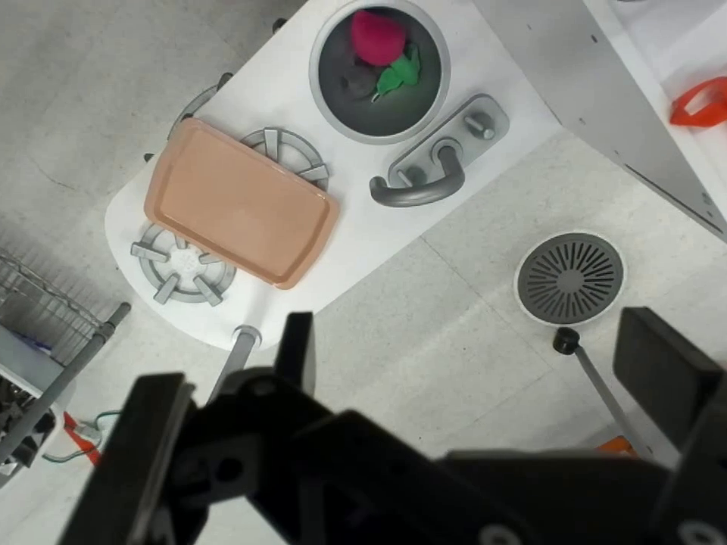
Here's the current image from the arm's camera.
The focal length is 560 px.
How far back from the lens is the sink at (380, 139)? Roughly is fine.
around 67 centimetres
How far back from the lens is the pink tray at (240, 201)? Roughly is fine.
around 69 centimetres
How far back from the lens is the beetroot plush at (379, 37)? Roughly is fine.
around 62 centimetres
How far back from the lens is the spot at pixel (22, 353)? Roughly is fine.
around 116 centimetres
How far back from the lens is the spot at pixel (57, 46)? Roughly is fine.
around 109 centimetres
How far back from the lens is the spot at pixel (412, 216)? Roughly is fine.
around 70 centimetres
